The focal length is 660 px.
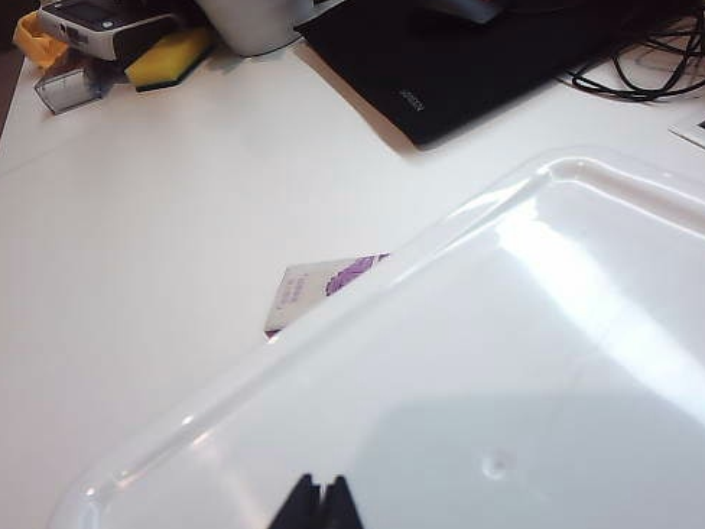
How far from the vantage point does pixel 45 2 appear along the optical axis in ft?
4.052

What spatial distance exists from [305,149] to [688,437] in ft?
1.351

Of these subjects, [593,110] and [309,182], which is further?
[309,182]

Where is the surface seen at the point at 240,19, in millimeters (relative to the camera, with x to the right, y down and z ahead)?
(-132, -289, 779)

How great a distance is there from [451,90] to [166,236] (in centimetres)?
26.5

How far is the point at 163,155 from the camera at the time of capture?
0.681m

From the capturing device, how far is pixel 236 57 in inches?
32.61

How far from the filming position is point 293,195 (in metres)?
0.535

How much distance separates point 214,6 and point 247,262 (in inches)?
16.87

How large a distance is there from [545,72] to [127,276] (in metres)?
0.369

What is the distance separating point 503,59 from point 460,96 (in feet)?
0.183

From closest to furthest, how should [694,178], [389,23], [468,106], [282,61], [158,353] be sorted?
[694,178] → [158,353] → [468,106] → [389,23] → [282,61]

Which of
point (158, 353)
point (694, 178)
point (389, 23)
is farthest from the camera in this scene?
point (389, 23)

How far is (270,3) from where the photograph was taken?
77.1 cm

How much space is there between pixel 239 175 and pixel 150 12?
0.446m

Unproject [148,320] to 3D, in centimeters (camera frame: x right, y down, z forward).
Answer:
(-14.5, 3.9, 47.7)

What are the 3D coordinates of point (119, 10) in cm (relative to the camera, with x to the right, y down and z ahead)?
(-31.9, -34.8, 91.5)

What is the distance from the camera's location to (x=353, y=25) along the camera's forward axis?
700mm

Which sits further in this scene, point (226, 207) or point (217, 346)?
point (226, 207)

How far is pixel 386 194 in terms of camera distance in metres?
0.491

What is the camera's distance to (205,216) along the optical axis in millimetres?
560

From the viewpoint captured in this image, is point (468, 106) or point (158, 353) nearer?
point (158, 353)

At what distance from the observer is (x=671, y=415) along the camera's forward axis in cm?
26.5
